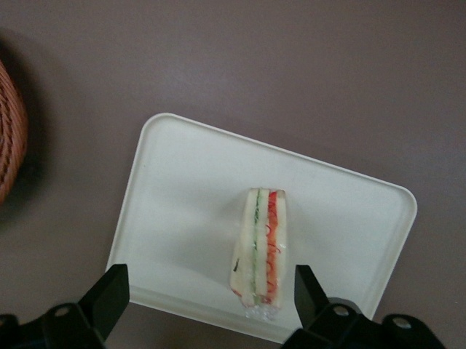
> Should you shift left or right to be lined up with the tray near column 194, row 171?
left
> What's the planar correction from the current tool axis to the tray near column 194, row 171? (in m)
0.040 m left and 0.026 m up
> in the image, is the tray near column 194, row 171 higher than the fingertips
yes
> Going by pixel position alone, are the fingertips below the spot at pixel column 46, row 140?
yes
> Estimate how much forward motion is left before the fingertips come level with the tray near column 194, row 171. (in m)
~0.220 m
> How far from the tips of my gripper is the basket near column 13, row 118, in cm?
~29.5 cm
